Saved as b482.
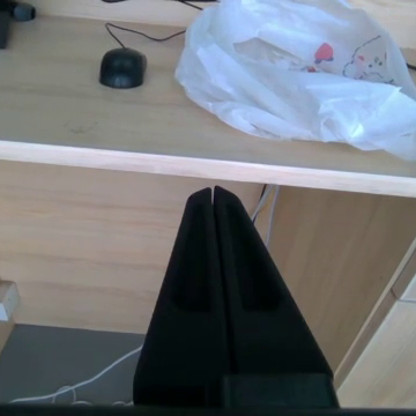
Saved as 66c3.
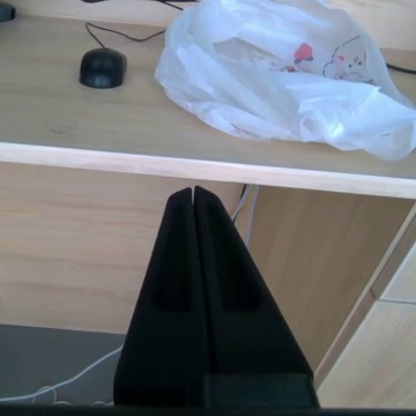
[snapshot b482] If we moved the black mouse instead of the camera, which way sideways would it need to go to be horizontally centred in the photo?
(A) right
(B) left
(A) right
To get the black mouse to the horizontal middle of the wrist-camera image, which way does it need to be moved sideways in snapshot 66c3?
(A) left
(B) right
(B) right
